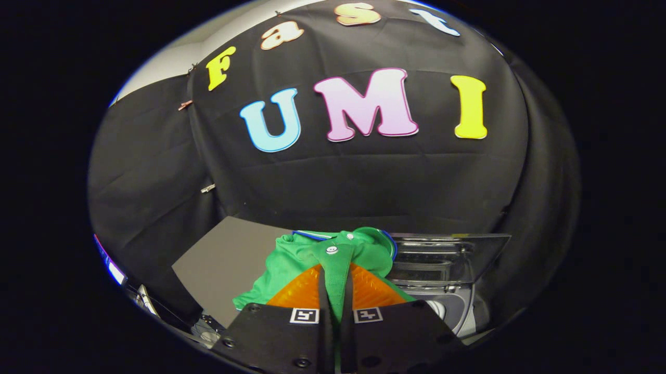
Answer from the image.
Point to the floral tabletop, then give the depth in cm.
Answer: not in the image
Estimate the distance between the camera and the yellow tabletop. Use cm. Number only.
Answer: not in view
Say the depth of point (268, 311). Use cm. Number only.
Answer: 6.1
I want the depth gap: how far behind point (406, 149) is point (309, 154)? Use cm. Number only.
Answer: 12.0
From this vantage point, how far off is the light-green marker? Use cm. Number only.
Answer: not in this picture
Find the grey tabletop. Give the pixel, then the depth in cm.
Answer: (223, 265), 30.6 cm
